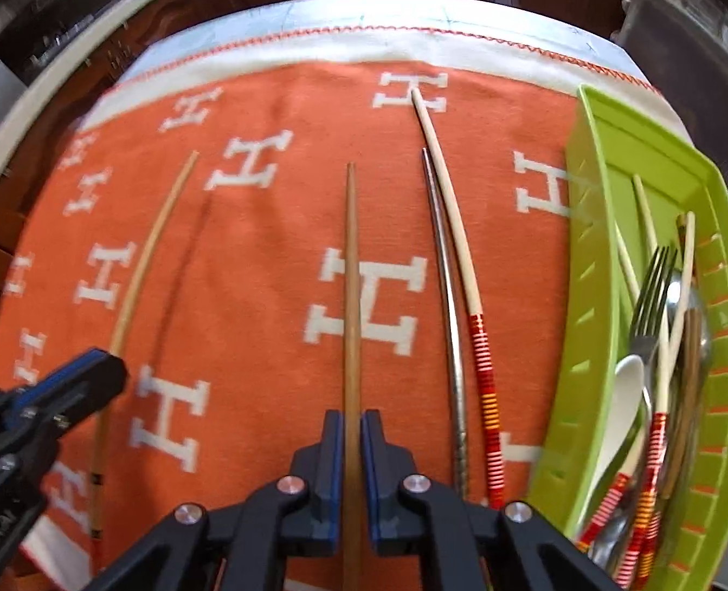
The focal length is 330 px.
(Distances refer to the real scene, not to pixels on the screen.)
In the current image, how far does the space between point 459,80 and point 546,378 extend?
0.651ft

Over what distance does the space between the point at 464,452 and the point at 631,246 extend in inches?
5.69

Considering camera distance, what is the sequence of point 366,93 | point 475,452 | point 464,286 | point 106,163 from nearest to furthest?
1. point 475,452
2. point 464,286
3. point 366,93
4. point 106,163

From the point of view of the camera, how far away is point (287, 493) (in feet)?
0.23

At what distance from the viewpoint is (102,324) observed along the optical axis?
158 millimetres

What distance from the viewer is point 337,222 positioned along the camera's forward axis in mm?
159

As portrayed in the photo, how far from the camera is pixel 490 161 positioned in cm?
16.5

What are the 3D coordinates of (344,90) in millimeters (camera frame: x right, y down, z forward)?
(-12, -141, 195)

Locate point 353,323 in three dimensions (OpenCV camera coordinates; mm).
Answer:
(-4, 11, 137)

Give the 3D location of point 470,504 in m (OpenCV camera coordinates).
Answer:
(0.029, 0.054, 0.071)

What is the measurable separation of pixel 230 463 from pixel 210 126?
22.0 cm

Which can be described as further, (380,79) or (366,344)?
(380,79)

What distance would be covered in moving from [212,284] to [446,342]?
0.12 metres

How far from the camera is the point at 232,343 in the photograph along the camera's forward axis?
14.5 cm

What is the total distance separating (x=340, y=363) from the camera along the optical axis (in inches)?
5.38

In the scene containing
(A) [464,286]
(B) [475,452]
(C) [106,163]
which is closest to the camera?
(B) [475,452]

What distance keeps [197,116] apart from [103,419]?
223 mm

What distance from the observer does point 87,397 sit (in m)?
0.09

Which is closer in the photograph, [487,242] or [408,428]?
[408,428]

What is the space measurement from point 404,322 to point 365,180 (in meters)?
0.08

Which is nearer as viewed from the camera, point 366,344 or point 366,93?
point 366,344

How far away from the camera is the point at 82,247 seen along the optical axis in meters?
0.18

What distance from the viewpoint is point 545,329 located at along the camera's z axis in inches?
5.22
